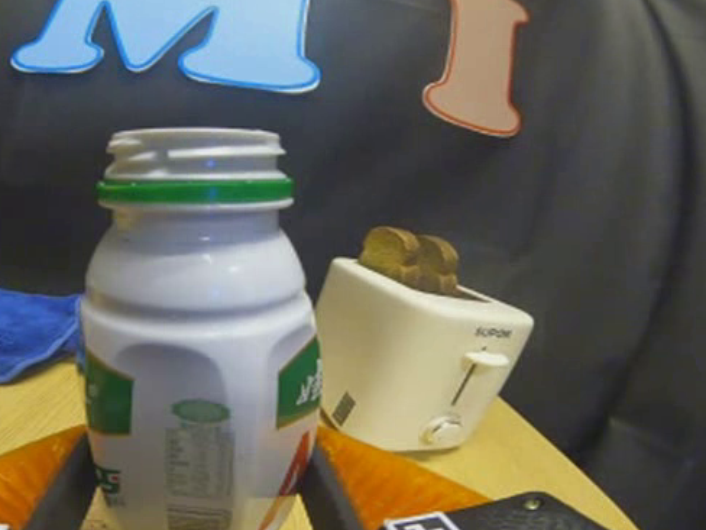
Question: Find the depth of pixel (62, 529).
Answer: 0.073 meters.

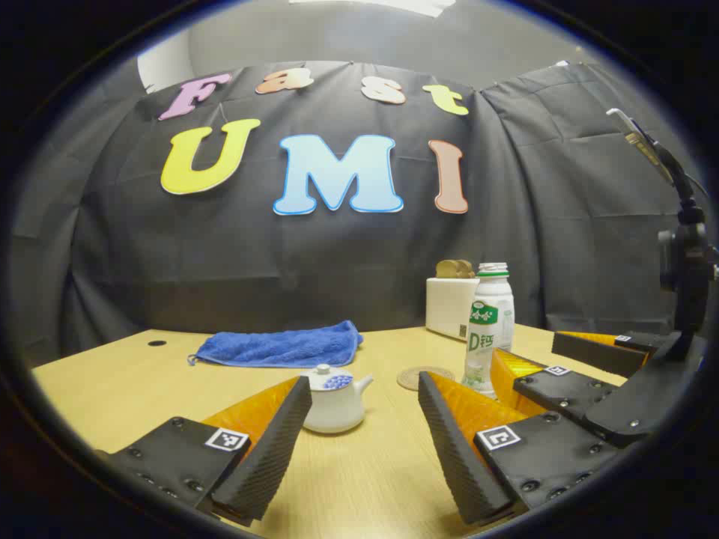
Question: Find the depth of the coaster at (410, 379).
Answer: 0.345 meters.

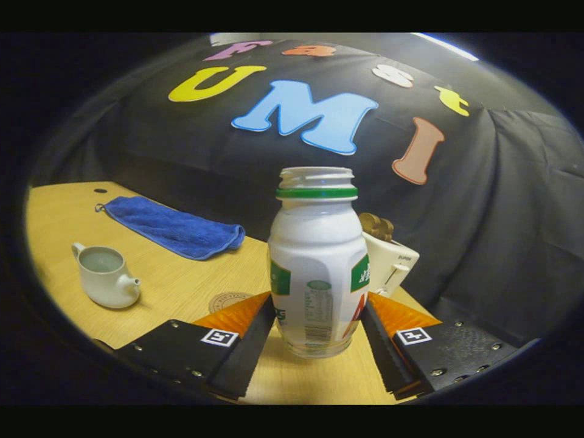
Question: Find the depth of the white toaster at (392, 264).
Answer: 0.328 meters.

